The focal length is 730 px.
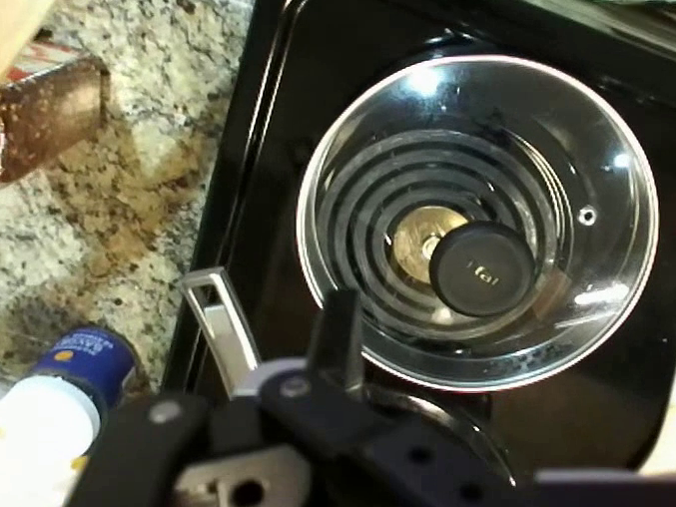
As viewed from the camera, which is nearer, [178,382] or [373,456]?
[373,456]

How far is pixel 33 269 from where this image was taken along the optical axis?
584mm

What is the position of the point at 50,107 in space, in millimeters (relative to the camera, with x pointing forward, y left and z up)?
(448, 165, 85)

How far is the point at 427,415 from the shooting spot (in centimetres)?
50.6

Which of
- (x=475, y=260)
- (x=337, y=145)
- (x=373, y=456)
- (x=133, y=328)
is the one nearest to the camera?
(x=373, y=456)

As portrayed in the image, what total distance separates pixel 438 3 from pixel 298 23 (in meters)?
0.080

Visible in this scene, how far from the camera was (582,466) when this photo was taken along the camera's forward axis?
517 mm

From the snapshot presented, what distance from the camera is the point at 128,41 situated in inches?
19.43

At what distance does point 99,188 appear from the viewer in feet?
1.786

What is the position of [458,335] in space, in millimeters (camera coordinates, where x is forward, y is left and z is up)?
(472, -79, -54)

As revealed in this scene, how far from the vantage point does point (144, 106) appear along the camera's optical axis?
512 millimetres

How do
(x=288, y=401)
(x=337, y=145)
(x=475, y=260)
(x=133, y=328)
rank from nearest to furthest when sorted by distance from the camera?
(x=288, y=401), (x=475, y=260), (x=337, y=145), (x=133, y=328)

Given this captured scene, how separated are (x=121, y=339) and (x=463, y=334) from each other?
10.83 inches

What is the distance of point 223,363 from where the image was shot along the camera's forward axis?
0.384 m

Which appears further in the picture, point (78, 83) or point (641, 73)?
point (78, 83)

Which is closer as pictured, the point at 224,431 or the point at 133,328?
the point at 224,431

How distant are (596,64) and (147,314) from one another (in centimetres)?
37.8

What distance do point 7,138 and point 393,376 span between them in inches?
10.87

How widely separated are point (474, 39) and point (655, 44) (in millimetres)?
103

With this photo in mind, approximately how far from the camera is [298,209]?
1.413ft

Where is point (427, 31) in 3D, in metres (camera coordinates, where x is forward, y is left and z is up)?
(0.404, -0.050, 0.124)

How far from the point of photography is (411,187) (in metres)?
0.437

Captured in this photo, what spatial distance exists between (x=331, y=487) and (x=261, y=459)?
1.8 cm
